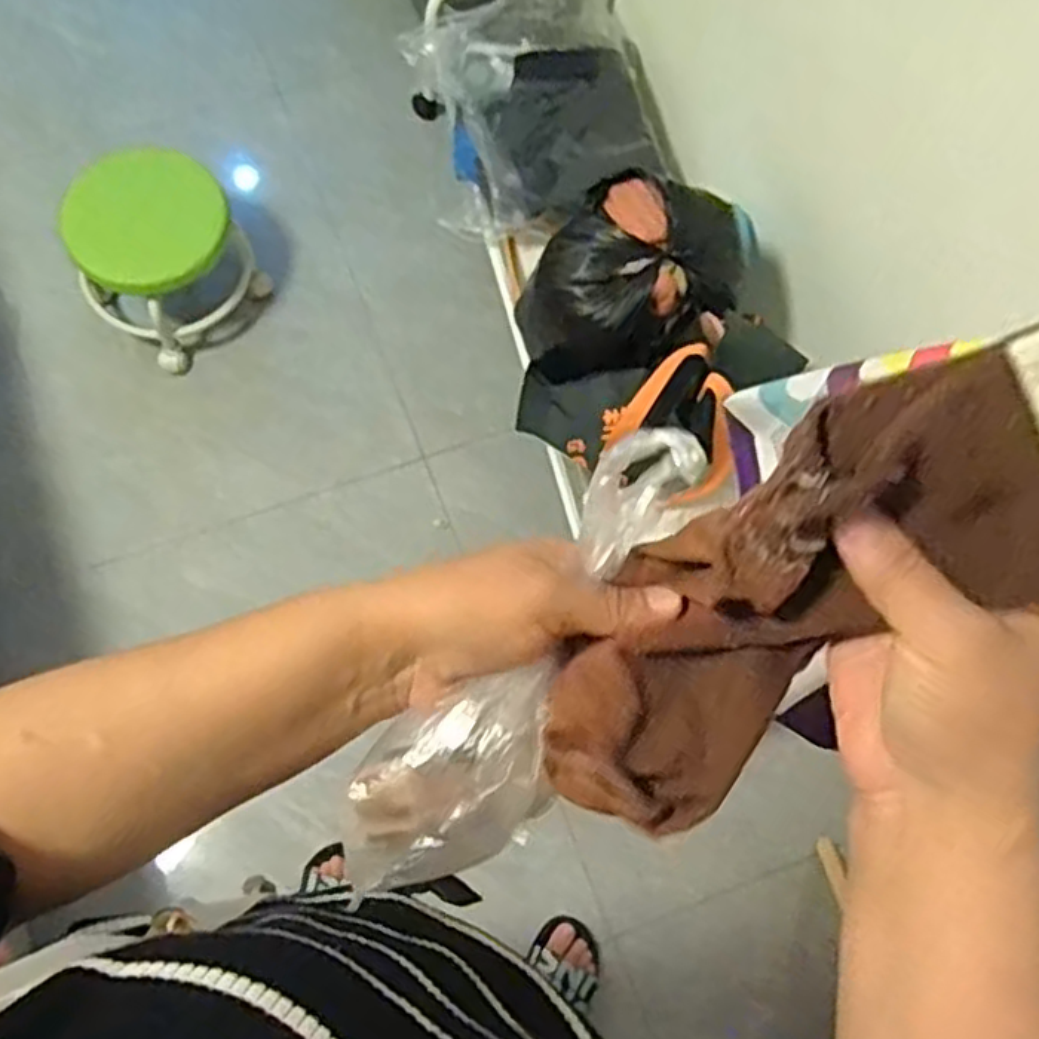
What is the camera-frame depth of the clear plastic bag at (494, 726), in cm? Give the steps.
Edges: (704, 452), (356, 894)
True size across the line of sight: about 22.2 cm
Apparent size = sqrt((704 - 356)^2 + (894 - 452)^2) = 563 px
Focal length: about 910 px
Distance from the camera = focal length * true size / apparent size = 910 * 22.2 / 563 = 35.9 cm
